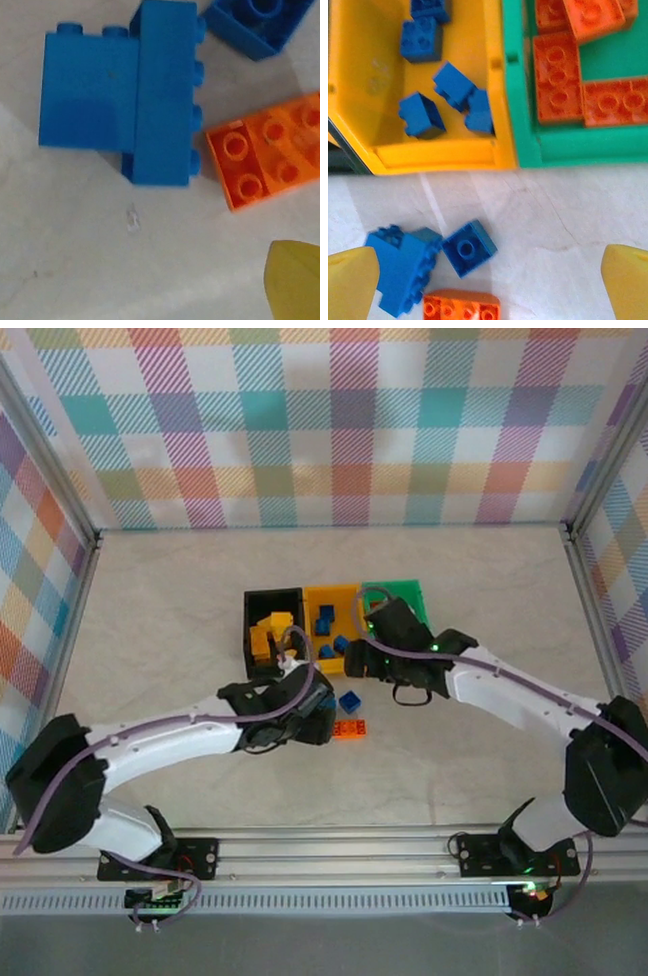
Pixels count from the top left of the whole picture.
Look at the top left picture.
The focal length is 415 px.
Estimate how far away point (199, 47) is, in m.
0.174
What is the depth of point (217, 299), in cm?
16.9
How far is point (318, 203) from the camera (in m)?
0.175
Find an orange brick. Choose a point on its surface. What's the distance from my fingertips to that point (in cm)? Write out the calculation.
Where the fingertips would meet: at (110, 264), depth ~ 9.3 cm
Orange brick: at (293, 142), depth ~ 15.6 cm
Ahead = object depth - fingertip depth = 15.6 - 9.3 = 6.3 cm
Right of the fingertips ~ 7.0 cm
Down from the fingertips ~ -2.2 cm
Distance = sqrt(ahead**2 + right**2 + down**2) = sqrt(6.3**2 + 7.0**2 + (-2.2)**2) = 9.7 cm
